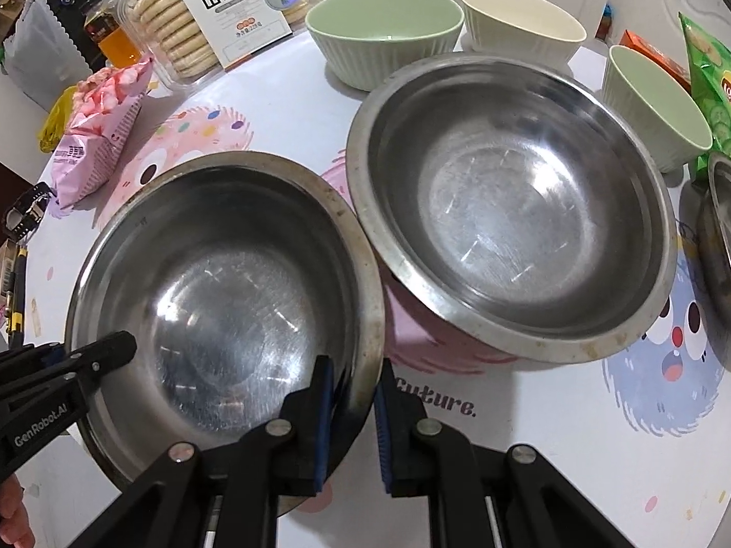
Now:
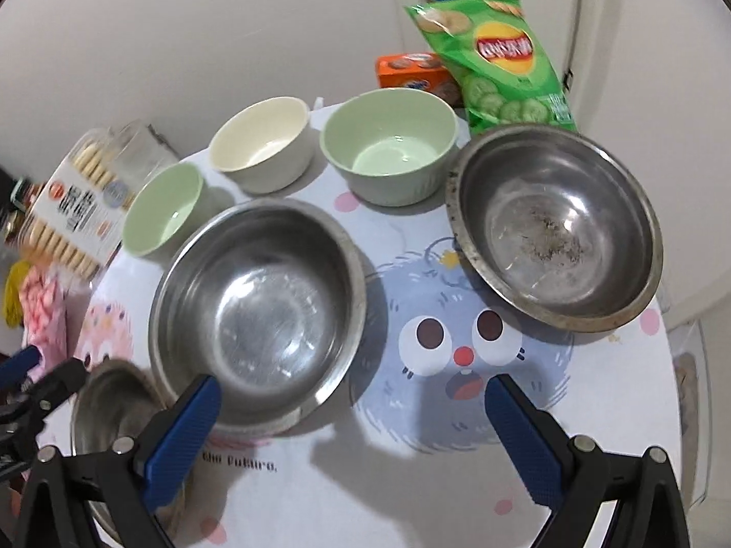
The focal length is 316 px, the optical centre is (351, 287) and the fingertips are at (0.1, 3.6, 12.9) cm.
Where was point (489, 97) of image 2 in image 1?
[723, 127]
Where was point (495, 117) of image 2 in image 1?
[721, 145]
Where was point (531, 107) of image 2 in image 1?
out of view
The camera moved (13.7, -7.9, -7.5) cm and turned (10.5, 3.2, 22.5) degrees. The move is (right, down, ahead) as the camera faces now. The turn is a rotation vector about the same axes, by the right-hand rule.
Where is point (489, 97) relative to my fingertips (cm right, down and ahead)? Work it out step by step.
In image 1: (723, 127)
Lens distortion: too large to triangulate
Depth by eye ≈ 21.5 cm
Right of the camera ≈ 11.8 cm
Down from the camera ≈ -16.3 cm
From the fingertips = (right, down, depth) - fingertips = (11.8, -16.3, 21.5) - (0.1, 3.6, 12.9) = (11.7, -19.9, 8.6) cm
Between the fingers? no
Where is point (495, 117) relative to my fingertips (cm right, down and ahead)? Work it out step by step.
In image 1: (721, 145)
Lens distortion: too large to triangulate
Depth by eye ≈ 22.4 cm
Right of the camera ≈ 12.6 cm
Down from the camera ≈ -14.8 cm
From the fingertips = (right, down, depth) - fingertips = (12.6, -14.8, 22.4) - (0.1, 3.6, 12.9) = (12.5, -18.4, 9.5) cm
Between the fingers? no
